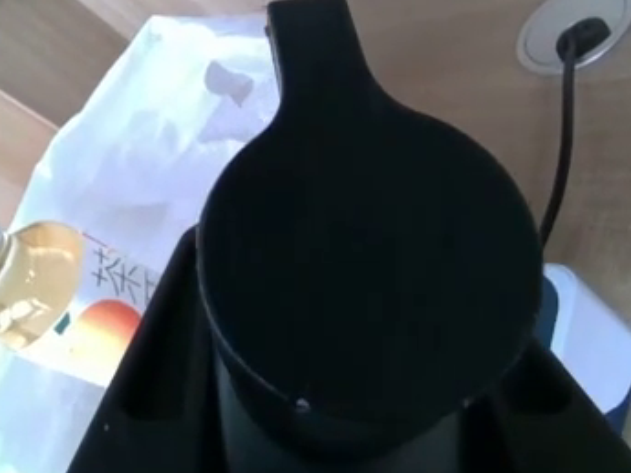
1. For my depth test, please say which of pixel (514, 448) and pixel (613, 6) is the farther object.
Pixel (613, 6).
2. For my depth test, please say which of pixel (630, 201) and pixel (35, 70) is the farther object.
Pixel (35, 70).
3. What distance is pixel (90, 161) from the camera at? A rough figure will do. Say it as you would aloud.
Thirty-one centimetres.
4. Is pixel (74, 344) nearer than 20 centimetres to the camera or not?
No.
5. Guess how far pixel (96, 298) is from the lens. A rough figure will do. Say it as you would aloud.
Twenty-eight centimetres.
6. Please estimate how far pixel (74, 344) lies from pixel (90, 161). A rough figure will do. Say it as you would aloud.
Ten centimetres.
